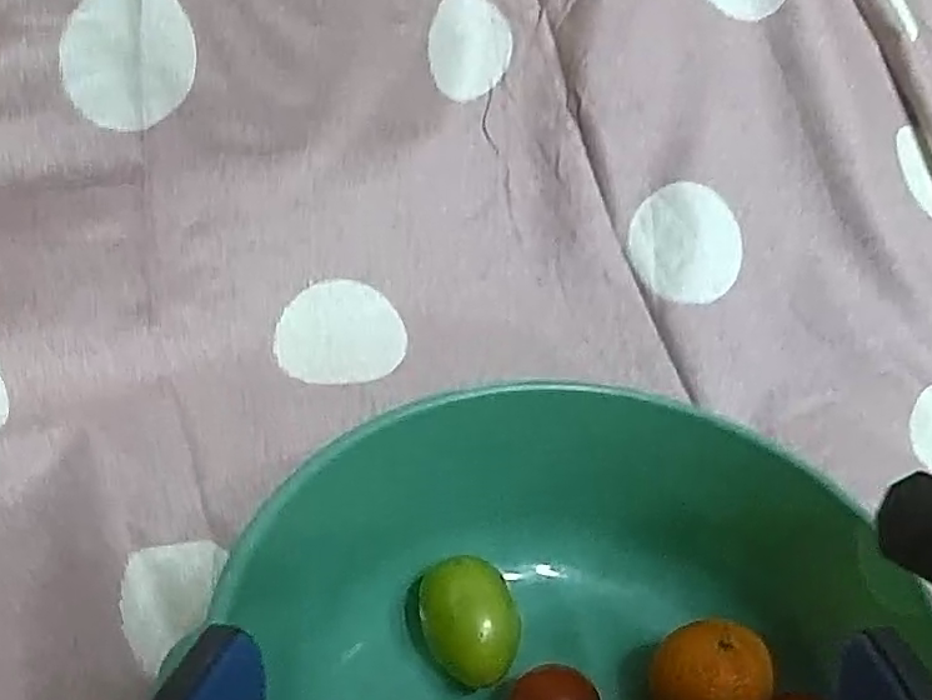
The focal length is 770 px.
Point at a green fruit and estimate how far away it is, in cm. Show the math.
Location: (470, 620)
Edges: (447, 559), (490, 688)
Apparent size = sqrt((490 - 447)^2 + (688 - 559)^2) = 136 px
Physical size: about 4.5 cm
Depth = focal length * physical size / apparent size = 770 * 4.5 / 136 = 25.5 cm
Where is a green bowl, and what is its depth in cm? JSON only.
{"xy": [559, 458], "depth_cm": 26.4}
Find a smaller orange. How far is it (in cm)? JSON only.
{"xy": [711, 675], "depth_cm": 23.4}
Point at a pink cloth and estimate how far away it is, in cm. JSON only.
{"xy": [184, 258], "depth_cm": 33.7}
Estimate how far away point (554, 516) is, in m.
0.276
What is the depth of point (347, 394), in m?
0.352
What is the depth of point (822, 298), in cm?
42.2
